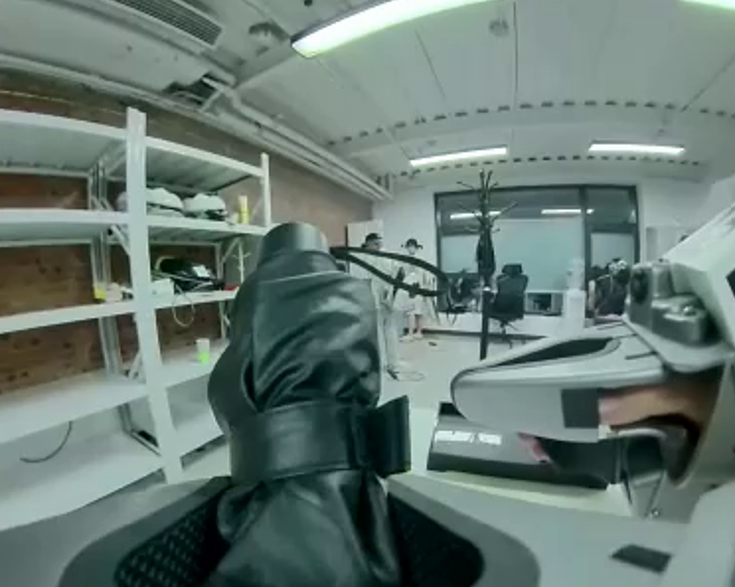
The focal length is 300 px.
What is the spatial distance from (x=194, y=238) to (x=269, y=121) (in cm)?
125.3

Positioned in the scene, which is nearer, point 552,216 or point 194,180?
point 194,180

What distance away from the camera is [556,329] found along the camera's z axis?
4559 mm

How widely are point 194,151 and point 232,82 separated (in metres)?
1.001

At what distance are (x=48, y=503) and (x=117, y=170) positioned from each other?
1878 millimetres

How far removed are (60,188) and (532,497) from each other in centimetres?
232.3

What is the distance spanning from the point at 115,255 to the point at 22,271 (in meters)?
0.579

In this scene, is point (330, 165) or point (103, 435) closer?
point (103, 435)

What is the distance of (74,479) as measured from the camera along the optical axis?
816mm

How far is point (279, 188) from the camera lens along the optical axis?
3.165 meters

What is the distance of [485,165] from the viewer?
4913 millimetres

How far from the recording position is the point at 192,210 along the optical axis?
1.567 metres

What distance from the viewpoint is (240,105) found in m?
2.044

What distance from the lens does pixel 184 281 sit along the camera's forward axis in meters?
1.446

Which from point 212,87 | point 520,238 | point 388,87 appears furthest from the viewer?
point 520,238

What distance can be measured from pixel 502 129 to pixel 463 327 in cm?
305.8

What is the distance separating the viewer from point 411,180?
537.7 cm

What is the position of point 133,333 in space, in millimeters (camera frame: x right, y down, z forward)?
(-1502, 229, 1541)

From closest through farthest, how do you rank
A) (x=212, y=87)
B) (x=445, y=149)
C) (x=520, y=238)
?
(x=212, y=87) → (x=445, y=149) → (x=520, y=238)

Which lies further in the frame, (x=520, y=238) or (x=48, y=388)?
(x=520, y=238)

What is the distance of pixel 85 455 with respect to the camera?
1004 millimetres

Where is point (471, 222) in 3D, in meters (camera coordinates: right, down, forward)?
(1.815, -1.239, 5.274)

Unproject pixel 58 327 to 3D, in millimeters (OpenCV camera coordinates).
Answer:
(-1712, 143, 1110)
